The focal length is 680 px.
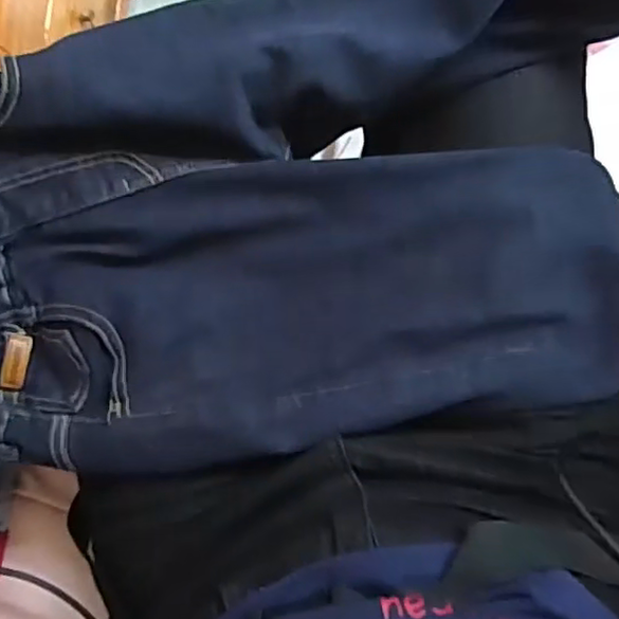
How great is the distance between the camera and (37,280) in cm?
43.3

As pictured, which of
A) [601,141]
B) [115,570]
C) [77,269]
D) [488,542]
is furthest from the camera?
[601,141]

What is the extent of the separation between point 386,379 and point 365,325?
38mm

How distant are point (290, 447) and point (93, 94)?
0.259 metres

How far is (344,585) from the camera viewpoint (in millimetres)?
364

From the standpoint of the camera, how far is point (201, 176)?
1.473 ft

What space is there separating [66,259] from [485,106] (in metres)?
0.325

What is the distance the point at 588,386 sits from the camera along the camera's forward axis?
455 mm

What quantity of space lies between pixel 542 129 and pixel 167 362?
317 millimetres

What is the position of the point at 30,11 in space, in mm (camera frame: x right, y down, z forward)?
(-333, -356, 758)

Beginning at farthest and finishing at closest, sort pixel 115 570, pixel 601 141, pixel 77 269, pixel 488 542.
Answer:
pixel 601 141 → pixel 115 570 → pixel 77 269 → pixel 488 542

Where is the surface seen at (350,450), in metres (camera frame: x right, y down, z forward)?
(0.024, 0.086, 0.432)

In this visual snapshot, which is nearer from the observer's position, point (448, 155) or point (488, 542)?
point (488, 542)

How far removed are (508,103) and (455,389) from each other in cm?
22.1

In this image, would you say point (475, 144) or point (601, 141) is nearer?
point (475, 144)

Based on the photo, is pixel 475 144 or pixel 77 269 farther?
pixel 475 144

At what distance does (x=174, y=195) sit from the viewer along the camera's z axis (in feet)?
1.469

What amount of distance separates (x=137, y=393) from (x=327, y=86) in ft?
0.782

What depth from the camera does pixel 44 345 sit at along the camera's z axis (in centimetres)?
45.2

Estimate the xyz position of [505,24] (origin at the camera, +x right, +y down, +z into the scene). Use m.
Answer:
(0.127, -0.187, 0.446)

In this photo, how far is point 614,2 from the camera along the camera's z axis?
44.6 cm

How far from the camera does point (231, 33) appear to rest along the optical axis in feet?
1.439

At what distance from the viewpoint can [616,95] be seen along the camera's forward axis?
3.462 ft
